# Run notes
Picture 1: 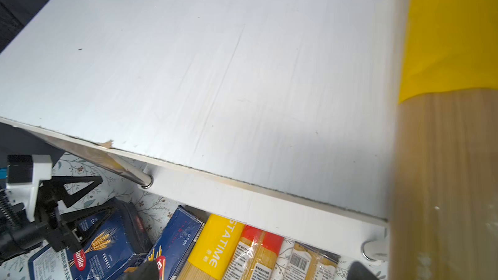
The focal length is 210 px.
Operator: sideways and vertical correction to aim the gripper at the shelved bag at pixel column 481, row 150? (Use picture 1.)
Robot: Right: 11cm, then up: 5cm
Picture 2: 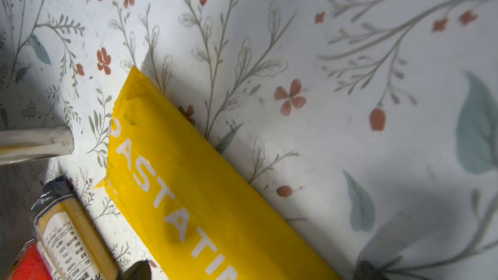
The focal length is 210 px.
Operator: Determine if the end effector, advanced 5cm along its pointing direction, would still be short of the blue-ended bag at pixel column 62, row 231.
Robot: Yes
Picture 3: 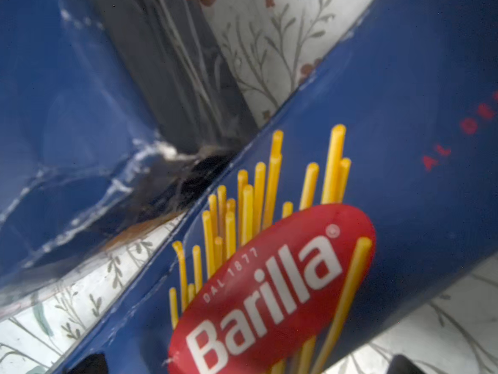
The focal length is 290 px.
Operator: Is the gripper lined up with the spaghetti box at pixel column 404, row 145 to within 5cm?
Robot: No
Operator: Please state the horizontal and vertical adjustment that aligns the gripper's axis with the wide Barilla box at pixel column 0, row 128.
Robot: Left: 5cm, then up: 7cm
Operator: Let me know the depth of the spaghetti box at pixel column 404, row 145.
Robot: 7cm
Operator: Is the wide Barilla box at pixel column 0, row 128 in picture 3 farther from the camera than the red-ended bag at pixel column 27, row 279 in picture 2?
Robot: No
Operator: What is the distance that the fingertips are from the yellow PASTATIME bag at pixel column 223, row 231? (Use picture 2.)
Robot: 2cm
